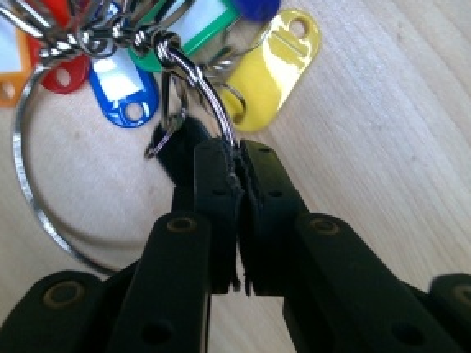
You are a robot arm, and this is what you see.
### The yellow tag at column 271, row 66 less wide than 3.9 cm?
Yes.

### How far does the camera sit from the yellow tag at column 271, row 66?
4.9 in.

